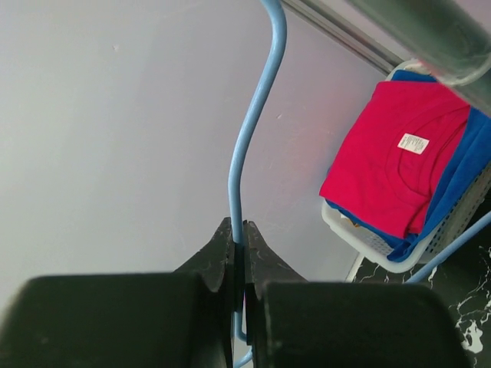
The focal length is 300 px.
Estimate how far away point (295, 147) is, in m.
0.600
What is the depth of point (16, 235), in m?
0.500
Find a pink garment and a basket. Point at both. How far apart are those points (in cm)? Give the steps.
Pink garment: at (384, 182), depth ≈ 49.0 cm
Basket: at (360, 238), depth ≈ 52.4 cm
Difference in the image plane ≈ 10.1 cm
Depth difference = 52.4 − 49.0 = 3.4 cm
Straight-line distance = √(difference in the image plane² + depth difference²) = √(10.1² + 3.4²) = 10.7 cm
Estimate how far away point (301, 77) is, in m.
0.571
